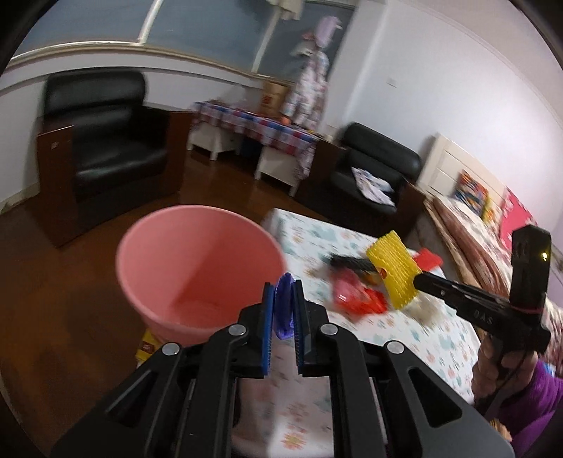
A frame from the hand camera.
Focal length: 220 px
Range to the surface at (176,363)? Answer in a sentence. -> It's 0.2 feet away.
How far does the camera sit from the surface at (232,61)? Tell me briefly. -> Maybe 5.8 feet.
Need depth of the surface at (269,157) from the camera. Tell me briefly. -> Roughly 5.8 feet.
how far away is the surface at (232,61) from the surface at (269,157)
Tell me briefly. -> ~4.3 feet
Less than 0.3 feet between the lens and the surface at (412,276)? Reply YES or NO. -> NO
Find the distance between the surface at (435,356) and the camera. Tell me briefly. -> Around 0.9 feet.
